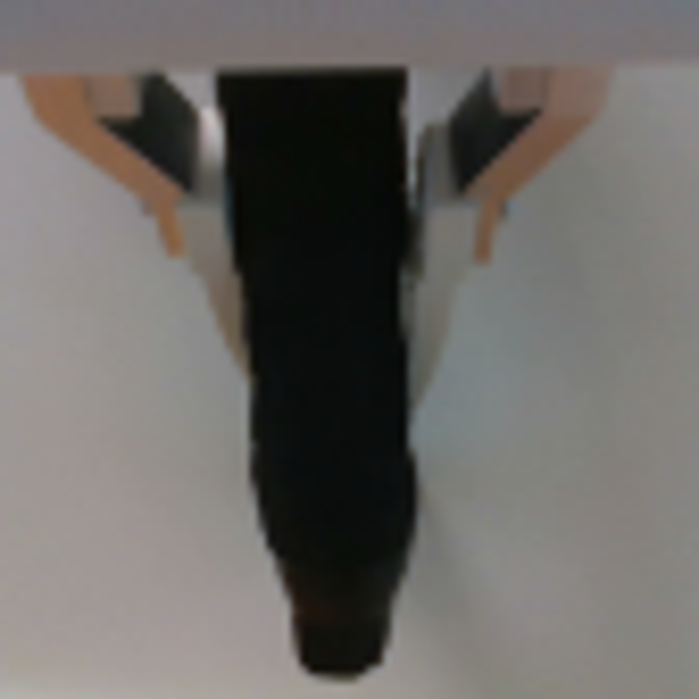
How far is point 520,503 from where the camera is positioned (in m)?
0.328

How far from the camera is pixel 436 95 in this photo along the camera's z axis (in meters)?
0.305

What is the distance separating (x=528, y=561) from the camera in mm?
331

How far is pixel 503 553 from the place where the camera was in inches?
13.04

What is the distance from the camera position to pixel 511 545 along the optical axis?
330mm

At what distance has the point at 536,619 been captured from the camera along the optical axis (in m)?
0.335
